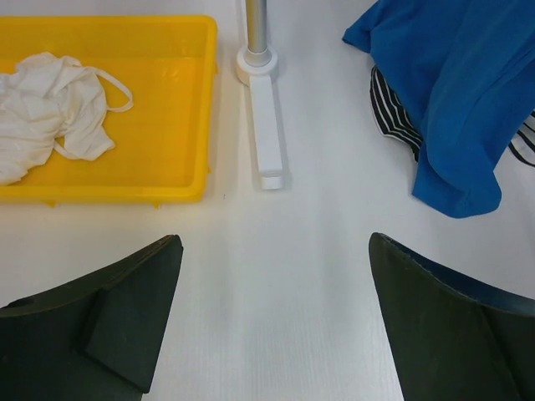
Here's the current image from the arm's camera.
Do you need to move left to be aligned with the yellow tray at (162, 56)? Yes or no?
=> Yes.
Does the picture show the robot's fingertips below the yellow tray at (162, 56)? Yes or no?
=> Yes.
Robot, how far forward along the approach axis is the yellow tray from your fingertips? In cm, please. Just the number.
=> 36.8
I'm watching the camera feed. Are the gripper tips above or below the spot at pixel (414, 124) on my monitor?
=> Below.
